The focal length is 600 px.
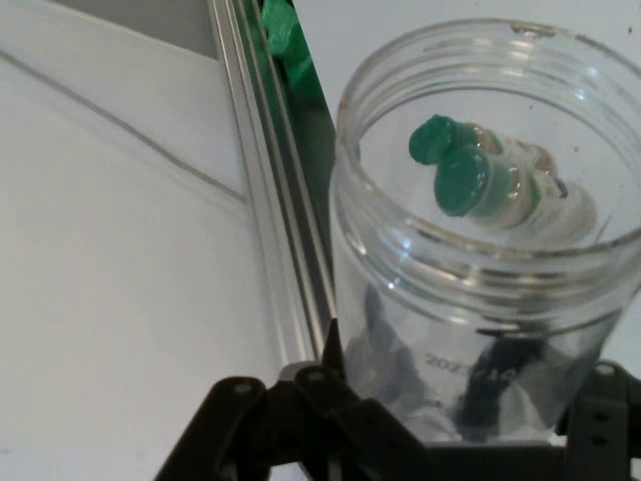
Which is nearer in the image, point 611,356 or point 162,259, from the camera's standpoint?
point 611,356

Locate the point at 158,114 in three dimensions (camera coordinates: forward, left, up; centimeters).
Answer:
(76.3, 20.2, 15.8)

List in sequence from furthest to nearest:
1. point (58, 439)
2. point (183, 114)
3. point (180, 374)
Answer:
point (183, 114) → point (180, 374) → point (58, 439)

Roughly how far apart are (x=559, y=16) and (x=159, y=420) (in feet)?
1.485

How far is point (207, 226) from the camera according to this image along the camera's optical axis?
712 millimetres

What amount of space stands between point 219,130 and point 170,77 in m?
0.097

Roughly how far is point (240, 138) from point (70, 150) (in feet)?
0.705

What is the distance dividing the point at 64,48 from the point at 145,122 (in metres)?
0.126

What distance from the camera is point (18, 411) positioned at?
48.1 centimetres

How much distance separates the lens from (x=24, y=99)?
0.655 m

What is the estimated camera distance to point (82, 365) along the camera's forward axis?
53.4 centimetres

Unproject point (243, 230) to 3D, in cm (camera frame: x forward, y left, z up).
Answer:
(74.2, 9.4, 1.2)

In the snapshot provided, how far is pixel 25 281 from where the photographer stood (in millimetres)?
551

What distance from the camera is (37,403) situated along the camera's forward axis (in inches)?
19.40

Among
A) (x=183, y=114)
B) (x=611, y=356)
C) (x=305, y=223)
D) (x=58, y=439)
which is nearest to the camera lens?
(x=611, y=356)

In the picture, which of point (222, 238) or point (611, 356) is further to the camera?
point (222, 238)

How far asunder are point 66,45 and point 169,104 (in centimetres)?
13.5

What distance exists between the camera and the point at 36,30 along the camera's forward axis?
0.718 meters

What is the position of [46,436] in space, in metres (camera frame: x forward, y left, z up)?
(0.481, 0.215, -0.154)

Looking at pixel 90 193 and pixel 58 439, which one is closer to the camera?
pixel 58 439

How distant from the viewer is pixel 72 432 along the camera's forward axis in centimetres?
49.4

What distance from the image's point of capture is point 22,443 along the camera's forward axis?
468 millimetres

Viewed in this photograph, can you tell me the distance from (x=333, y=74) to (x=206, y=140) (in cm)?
23.7
